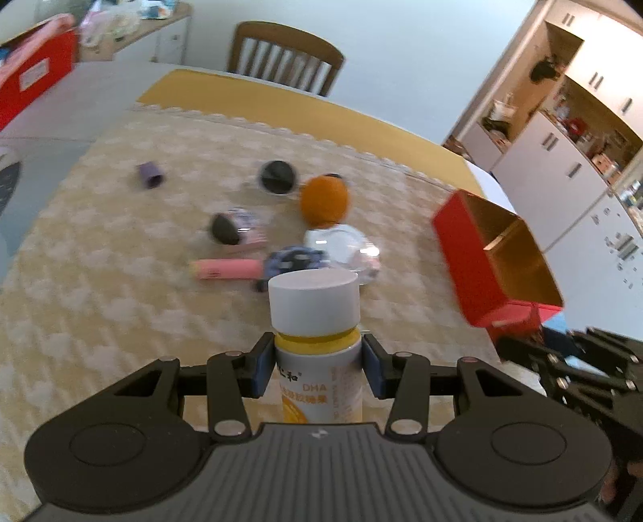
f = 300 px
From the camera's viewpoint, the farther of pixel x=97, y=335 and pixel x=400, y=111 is pixel x=400, y=111.
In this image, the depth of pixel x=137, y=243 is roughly twenty-four centimetres.
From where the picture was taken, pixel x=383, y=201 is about forty centimetres away.
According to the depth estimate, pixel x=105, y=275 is twenty-one centimetres from the camera.
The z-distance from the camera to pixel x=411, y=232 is thirty-eight centimetres.
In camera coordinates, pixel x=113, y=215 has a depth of twenty-four centimetres.
